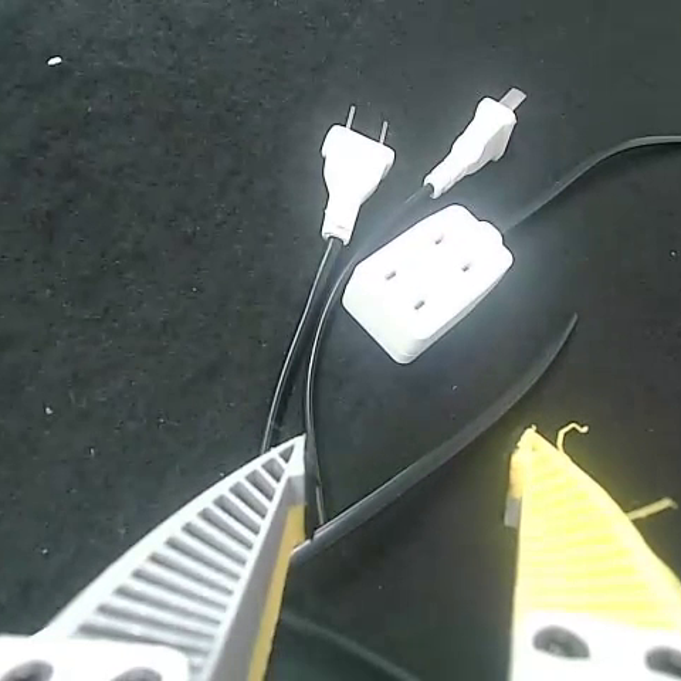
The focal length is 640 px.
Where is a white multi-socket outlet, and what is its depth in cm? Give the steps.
Pixel: (427, 277)
Edge pixels: (395, 238), (462, 317)
Span in the image = sqrt((462 - 395)^2 + (317 - 238)^2) = 104 px
Physical span ≈ 3.0 cm
Distance from the camera = focal length * physical span / span in the image = 640 * 3.0 / 104 = 18.5 cm
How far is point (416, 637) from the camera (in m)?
0.164
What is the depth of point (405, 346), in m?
0.183
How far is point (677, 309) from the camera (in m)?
0.229
